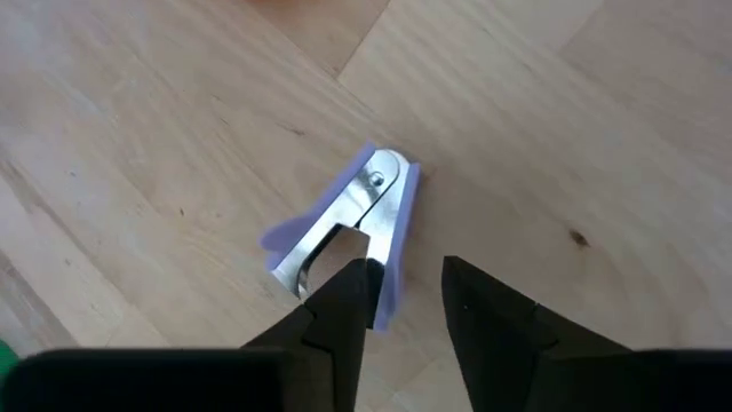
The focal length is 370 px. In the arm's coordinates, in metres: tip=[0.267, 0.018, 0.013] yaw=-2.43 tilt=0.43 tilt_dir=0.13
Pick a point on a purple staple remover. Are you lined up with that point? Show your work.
Purple staple remover: pixel (342, 223)
Going straight down, the gripper lands at: (402, 270)
Error right in the image ~ -0.019 m
Error up in the image ~ 0.014 m
Image right, in the arm's axes = (cos(yaw), sin(yaw)) = (cos(-2.43), sin(-2.43)) = (-0.757, -0.653)
Image up, in the arm's axes = (-sin(yaw), cos(yaw)) = (0.653, -0.757)
Move = error right * image right + error up * image up = -0.019 * (-0.757, -0.653) + 0.014 * (0.653, -0.757) = (0.024, 0.002) m
Target = tip + move = (0.267, 0.018) + (0.024, 0.002) = (0.291, 0.020) m
Length of the move = sqrt(0.024**2 + 0.002**2) = 0.024 m
Lined up (within 0.02 m)? 0.024 >= 0.02, so no
